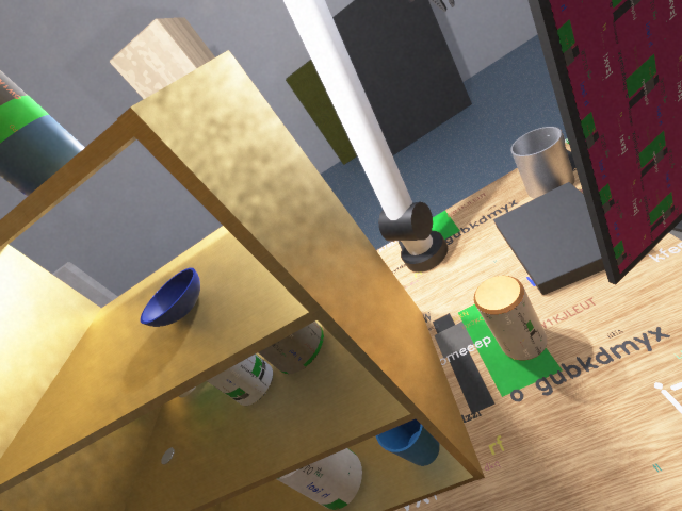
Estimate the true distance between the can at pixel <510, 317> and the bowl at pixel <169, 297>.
approx. 0.431 meters

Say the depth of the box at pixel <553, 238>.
approx. 0.625 meters

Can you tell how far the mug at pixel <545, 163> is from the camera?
approx. 0.686 meters

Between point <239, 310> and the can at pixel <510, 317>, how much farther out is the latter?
approx. 0.126 meters

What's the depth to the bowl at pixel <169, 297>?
approx. 0.452 meters

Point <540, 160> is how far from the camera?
approx. 0.683 meters

